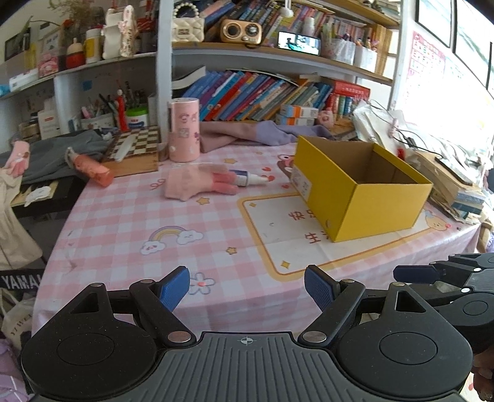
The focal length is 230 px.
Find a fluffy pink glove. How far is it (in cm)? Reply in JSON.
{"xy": [187, 180], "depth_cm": 43.3}
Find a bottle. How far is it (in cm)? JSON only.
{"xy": [88, 166], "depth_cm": 42.8}
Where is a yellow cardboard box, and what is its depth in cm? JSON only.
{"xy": [359, 190], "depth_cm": 31.1}
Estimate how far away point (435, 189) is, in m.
0.543
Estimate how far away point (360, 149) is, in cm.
51.5
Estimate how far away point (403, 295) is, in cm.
7.7
